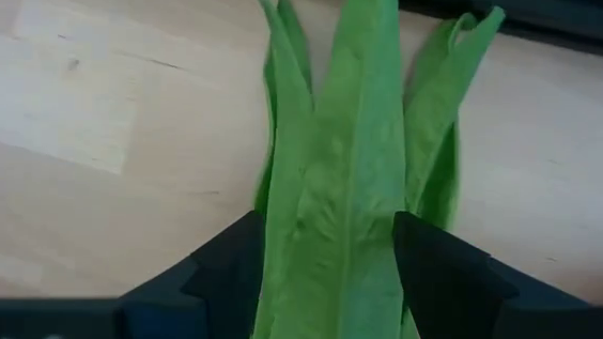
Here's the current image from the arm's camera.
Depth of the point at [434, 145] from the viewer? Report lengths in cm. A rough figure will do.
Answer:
about 13 cm
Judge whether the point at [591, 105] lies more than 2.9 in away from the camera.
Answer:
yes
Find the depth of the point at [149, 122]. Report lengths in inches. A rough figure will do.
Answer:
about 6 in
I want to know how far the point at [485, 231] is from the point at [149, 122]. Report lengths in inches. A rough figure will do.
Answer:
about 6 in
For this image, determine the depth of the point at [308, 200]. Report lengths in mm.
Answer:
about 124 mm
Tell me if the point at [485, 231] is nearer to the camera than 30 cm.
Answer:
yes
